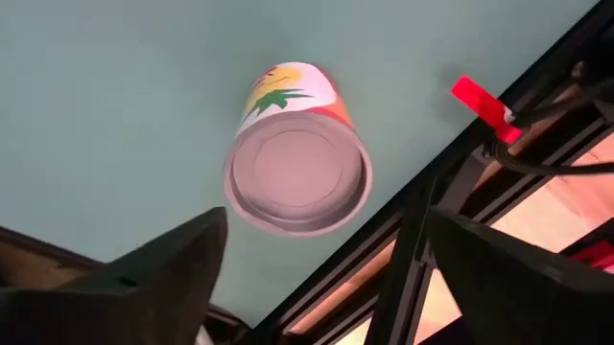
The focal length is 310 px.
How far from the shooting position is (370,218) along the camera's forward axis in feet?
0.86

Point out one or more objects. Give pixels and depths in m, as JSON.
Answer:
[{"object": "pineapple-labelled can", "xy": [295, 152], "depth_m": 0.148}]

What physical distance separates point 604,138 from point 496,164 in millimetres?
66

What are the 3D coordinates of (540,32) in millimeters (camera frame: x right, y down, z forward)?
(142, -83, 186)

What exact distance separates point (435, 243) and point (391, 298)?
11.7cm

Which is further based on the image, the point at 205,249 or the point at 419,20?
the point at 419,20

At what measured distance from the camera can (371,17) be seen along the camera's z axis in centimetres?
18.3

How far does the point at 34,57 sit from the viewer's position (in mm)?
197

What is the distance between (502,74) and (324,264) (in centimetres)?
20.8

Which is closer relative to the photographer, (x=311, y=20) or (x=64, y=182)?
(x=311, y=20)

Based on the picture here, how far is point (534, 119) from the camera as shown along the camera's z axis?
0.556 feet

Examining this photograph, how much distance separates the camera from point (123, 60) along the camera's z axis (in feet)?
0.65

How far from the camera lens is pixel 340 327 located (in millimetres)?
328

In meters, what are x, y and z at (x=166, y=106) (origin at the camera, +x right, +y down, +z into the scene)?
(-0.096, -0.044, 0.214)

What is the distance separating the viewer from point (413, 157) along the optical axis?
0.763 ft

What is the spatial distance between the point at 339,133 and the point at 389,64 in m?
0.09

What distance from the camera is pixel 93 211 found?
0.26 meters

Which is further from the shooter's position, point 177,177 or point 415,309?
point 177,177
